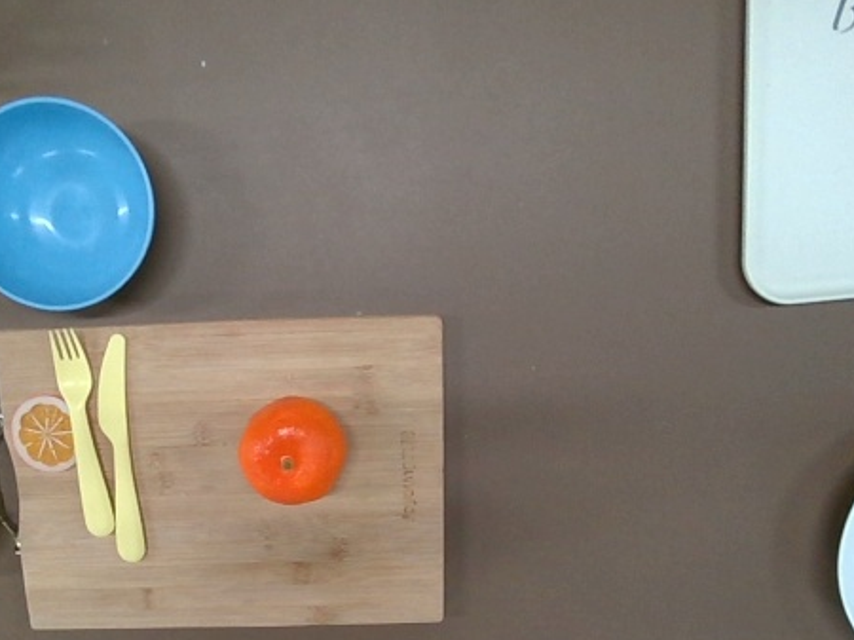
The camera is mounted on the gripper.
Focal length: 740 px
5.1 cm of clearance, enough for the orange @ (293, 445)? (Y/N)

N

Find the real distance, not the image one, between the orange @ (293, 445) and the bamboo cutting board @ (234, 559). Tell me briefly.

roughly 12.9 cm

Which is farther from the spot the photo was taken from, the orange @ (293, 445) or the bamboo cutting board? Answer in a sentence.

The bamboo cutting board is farther.

